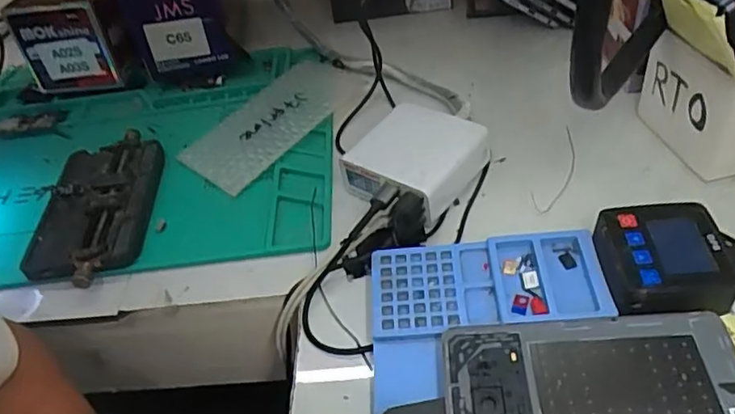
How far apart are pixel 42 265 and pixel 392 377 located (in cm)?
29.3

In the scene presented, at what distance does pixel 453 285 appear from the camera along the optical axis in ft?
1.30

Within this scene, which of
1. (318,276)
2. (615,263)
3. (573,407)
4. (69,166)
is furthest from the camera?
(69,166)

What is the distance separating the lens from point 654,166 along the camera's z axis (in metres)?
0.47

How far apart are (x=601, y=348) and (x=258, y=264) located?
248 millimetres

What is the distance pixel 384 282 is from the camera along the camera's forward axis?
0.41 metres

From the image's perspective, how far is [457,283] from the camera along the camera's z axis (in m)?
0.40

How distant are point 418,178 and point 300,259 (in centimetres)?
10.9

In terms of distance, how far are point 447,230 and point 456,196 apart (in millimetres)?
28

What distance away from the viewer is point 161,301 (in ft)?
1.46

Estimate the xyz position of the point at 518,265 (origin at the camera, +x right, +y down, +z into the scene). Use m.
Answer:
(0.101, 0.039, 0.399)

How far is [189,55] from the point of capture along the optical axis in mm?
638

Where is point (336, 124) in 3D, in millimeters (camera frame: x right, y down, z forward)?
(-29, -77, 562)

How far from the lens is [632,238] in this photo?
37.5 cm

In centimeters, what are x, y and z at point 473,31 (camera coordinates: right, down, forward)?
(12.0, -19.9, 67.6)

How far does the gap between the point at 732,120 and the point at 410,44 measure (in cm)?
36.9

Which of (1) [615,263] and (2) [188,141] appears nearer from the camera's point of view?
(1) [615,263]

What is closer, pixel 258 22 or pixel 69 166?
pixel 69 166

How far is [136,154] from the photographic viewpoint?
1.826 feet

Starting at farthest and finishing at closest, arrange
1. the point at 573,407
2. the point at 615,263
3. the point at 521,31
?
1. the point at 521,31
2. the point at 615,263
3. the point at 573,407

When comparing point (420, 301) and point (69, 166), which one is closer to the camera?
point (420, 301)

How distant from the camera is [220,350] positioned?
1.558 feet

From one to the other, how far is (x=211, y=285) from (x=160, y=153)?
168 mm
